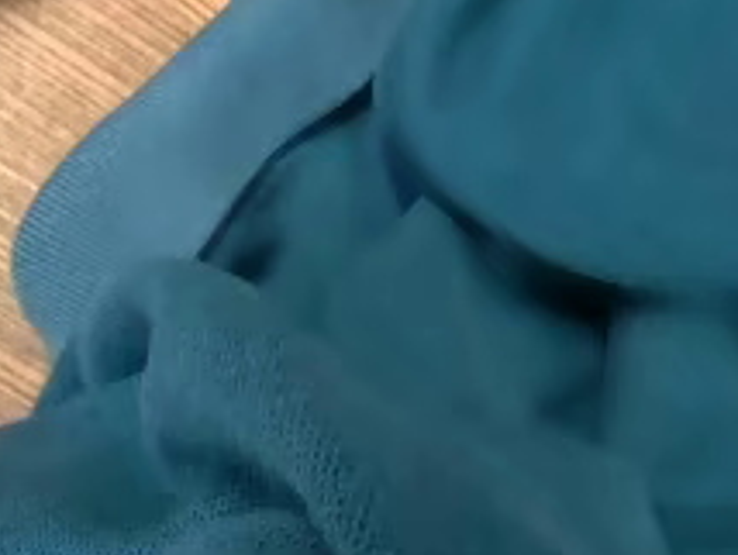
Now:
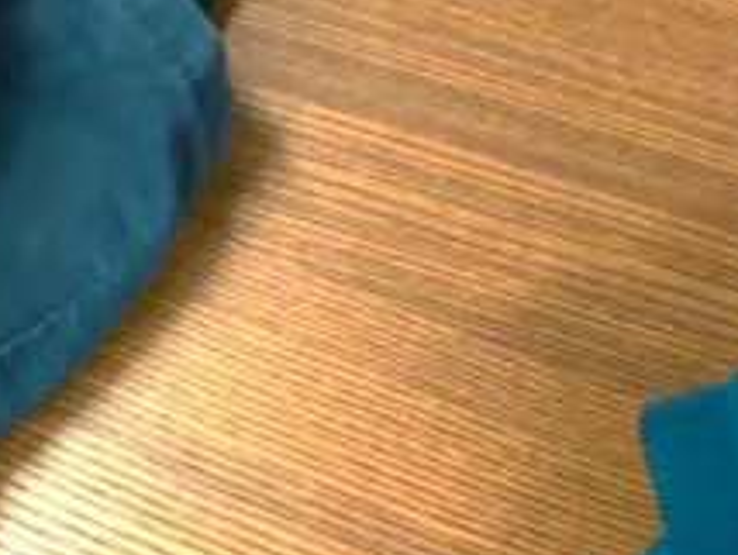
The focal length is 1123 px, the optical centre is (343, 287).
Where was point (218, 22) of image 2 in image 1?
out of view
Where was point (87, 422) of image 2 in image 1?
out of view
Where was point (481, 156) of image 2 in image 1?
out of view
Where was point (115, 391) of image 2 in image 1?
out of view
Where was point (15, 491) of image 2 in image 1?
out of view
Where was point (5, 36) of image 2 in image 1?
out of view
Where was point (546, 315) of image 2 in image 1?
out of view
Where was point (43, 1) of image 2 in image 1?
out of view
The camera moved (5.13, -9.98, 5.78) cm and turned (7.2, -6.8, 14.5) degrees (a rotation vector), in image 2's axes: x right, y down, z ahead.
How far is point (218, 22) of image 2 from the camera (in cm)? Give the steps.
Match in image 1: out of view, so can't triangulate
Depth by eye ~ 26.1 cm
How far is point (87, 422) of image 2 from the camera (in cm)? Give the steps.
Match in image 1: out of view, so can't triangulate
Depth by eye ~ 23.2 cm
